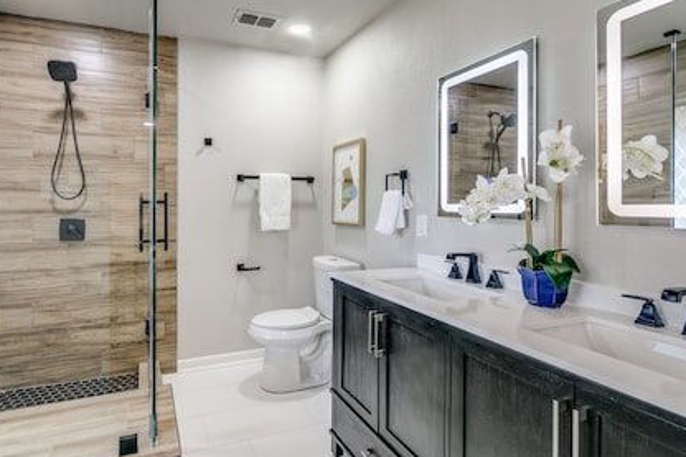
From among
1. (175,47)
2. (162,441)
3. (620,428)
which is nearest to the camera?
(620,428)

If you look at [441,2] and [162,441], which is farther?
[441,2]

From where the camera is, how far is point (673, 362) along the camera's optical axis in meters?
1.20

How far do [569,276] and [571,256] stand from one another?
130 mm

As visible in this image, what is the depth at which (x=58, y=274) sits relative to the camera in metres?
2.32

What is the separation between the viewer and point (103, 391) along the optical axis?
2.31 m

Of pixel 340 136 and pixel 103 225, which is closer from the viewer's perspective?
pixel 103 225

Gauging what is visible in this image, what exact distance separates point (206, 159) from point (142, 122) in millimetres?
527

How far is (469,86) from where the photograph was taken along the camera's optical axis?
1.97 m

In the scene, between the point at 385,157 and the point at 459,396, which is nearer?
the point at 459,396

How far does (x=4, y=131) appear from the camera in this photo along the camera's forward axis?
6.86ft

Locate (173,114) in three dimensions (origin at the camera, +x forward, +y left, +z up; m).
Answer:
(2.68, 1.25, 0.84)

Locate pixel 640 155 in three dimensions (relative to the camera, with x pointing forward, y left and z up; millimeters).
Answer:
(1365, -878, 230)

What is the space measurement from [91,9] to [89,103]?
0.57 m

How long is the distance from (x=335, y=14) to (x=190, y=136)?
1297 millimetres

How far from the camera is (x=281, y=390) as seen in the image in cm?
259

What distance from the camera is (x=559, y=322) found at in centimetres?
136

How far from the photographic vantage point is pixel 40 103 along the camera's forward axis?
2.20 m

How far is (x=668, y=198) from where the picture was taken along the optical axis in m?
1.34

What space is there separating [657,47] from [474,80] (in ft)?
2.30

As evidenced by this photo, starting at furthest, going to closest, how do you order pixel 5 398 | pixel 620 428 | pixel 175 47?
1. pixel 175 47
2. pixel 5 398
3. pixel 620 428

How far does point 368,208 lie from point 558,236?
1.35 metres

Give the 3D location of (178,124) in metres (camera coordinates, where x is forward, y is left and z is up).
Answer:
(2.70, 1.21, 0.76)
